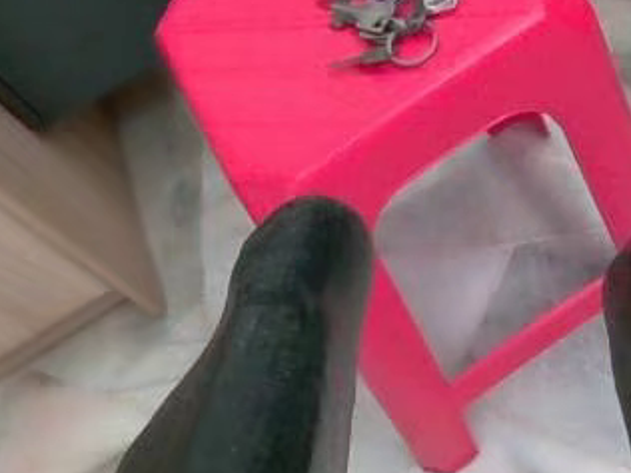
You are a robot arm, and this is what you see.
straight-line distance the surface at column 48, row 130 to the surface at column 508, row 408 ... 67.5 cm
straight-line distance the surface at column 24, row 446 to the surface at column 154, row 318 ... 22.7 cm
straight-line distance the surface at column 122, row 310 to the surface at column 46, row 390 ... 14.1 cm
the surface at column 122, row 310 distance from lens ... 115.2 cm
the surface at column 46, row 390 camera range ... 113.6 cm
